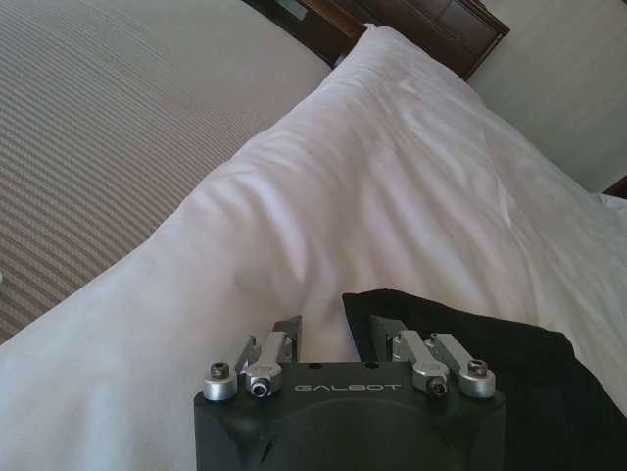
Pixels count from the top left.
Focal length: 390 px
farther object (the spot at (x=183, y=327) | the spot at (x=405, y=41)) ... the spot at (x=405, y=41)
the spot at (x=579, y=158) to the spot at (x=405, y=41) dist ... 2666 millimeters
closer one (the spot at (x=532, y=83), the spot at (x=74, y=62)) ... the spot at (x=74, y=62)
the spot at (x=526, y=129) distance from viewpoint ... 3071 millimeters
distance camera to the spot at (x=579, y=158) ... 3099 millimeters
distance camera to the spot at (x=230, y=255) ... 221 millimeters
